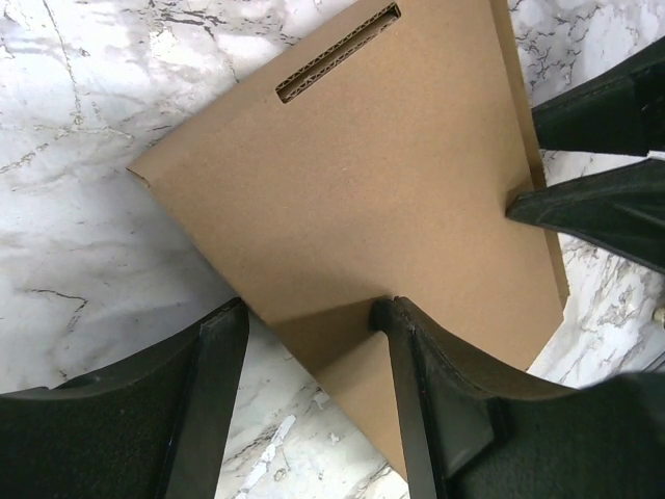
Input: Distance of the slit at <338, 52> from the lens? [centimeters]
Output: 11.6 cm.
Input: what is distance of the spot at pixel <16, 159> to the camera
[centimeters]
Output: 10.5 cm.
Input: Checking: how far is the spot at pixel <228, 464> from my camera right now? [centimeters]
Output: 16.5 cm.
